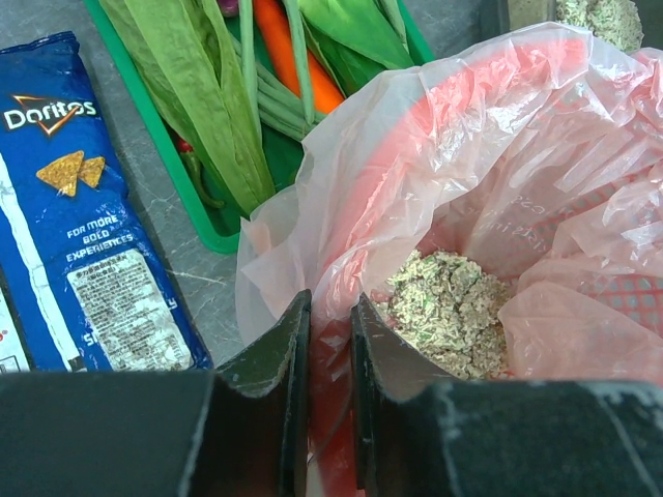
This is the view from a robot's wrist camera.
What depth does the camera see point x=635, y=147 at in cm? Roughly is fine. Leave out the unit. 22
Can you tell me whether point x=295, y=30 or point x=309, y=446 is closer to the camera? point x=309, y=446
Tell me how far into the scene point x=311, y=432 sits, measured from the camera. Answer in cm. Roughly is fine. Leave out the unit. 12
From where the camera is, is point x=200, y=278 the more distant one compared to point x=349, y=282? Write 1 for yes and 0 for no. 1
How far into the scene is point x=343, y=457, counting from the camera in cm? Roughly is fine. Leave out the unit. 12
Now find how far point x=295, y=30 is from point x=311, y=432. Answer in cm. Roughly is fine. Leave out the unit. 28
